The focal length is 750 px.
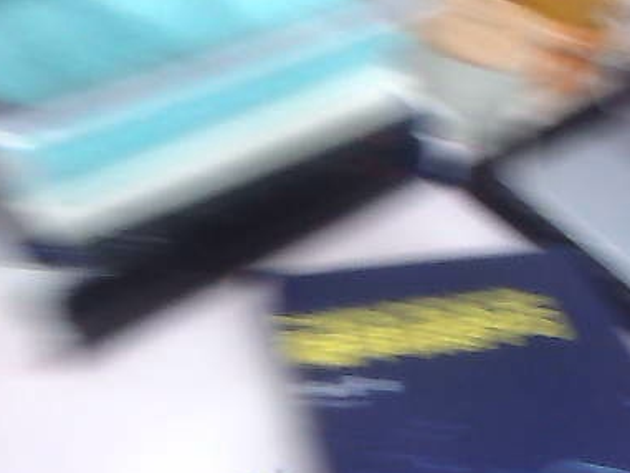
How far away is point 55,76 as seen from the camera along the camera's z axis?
14.87 inches

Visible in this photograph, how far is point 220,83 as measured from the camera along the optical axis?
39.7 centimetres

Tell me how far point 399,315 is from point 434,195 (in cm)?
12.9

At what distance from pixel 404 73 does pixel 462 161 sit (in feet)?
0.247

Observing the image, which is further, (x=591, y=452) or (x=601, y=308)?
(x=601, y=308)

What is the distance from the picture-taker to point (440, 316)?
408mm

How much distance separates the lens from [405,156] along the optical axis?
486 millimetres

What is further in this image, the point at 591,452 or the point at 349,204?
the point at 349,204

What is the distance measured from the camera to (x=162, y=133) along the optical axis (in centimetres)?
38.3

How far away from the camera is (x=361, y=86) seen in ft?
1.525

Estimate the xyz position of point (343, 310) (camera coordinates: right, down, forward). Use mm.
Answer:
(15, 39, 403)

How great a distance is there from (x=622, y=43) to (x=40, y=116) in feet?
1.766

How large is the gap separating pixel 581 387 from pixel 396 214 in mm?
162

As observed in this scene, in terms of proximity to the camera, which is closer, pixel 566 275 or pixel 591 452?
pixel 591 452

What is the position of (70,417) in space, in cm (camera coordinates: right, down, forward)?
(-11.4, 8.5, 36.1)

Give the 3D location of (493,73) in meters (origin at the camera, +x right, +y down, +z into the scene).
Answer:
(0.122, -0.111, 0.506)

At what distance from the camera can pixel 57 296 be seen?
0.359 m

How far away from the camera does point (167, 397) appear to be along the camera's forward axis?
1.228ft

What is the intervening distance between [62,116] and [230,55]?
0.103 meters

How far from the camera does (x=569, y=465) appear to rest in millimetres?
354

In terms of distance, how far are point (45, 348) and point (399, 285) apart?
0.188 meters
